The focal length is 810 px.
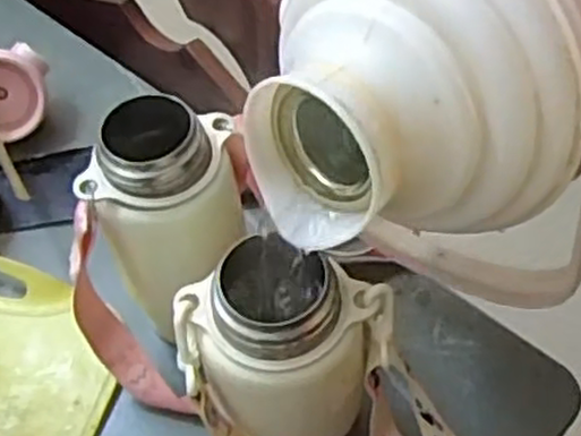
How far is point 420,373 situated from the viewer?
1.723 ft

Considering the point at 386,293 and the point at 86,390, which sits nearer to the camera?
the point at 386,293

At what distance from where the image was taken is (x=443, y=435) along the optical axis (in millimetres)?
426

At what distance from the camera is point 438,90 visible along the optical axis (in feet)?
1.003

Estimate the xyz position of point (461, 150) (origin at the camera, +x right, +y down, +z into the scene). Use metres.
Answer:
(0.066, -0.026, 0.315)

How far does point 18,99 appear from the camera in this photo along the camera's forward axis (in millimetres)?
634

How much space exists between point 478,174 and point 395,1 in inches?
2.95

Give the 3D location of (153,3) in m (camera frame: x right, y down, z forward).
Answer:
(-0.123, -0.192, 0.731)

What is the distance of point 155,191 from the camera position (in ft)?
1.363

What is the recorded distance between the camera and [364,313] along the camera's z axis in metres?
0.368

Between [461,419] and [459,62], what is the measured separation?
0.908ft

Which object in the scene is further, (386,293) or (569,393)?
(569,393)

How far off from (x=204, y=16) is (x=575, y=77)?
433 millimetres

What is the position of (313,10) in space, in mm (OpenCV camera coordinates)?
(9, -85, 334)

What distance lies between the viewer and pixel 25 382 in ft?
1.732

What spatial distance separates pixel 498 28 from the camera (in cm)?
30.2

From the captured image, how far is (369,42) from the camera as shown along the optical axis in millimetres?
307

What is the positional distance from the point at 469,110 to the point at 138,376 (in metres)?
0.291

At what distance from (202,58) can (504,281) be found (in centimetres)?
36.2

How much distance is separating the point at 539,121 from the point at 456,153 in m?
0.033
